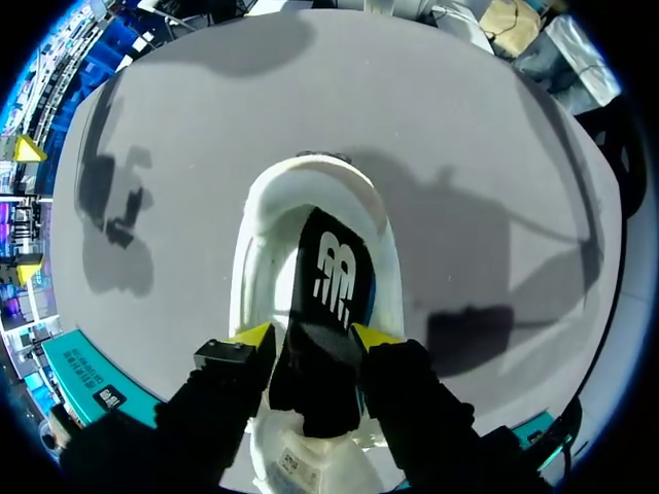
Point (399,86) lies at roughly 163 mm from the camera.
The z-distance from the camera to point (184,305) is 194 mm.
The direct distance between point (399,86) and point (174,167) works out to 248 mm.
